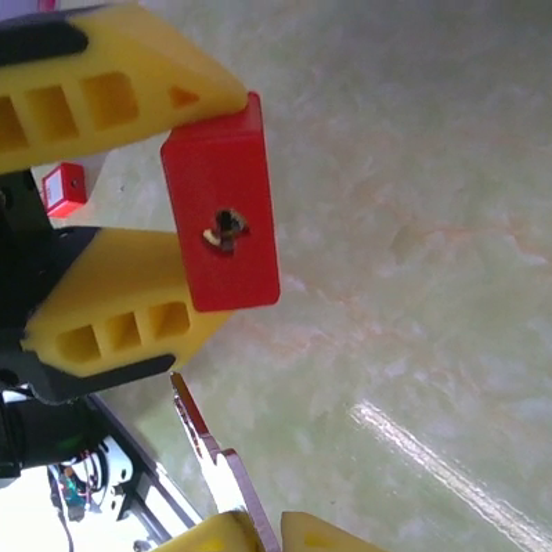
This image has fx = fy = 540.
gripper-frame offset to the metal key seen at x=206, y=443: 1.0 cm to the left, 1.3 cm up, 1.2 cm forward
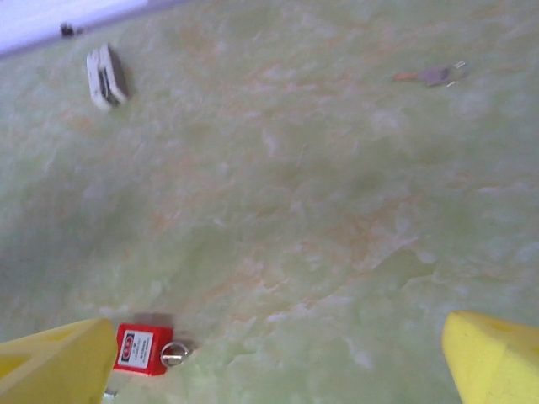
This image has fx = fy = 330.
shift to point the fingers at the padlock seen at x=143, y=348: 11.1 cm to the left, 15.7 cm down
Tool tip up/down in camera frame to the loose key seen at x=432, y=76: up
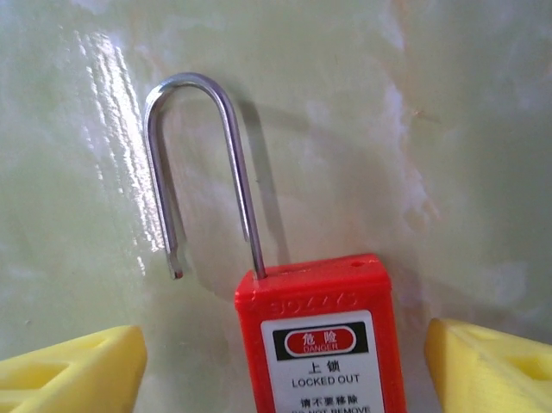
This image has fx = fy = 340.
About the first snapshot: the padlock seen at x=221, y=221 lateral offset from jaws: 0.8 cm to the left
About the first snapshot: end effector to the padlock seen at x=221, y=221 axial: 4.3 cm
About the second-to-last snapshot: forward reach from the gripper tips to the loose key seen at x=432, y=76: 27.8 cm
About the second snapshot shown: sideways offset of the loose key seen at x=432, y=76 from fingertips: 15.8 cm to the right
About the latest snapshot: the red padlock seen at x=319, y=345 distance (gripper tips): 1.4 cm
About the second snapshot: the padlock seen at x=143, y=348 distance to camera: 27.8 cm
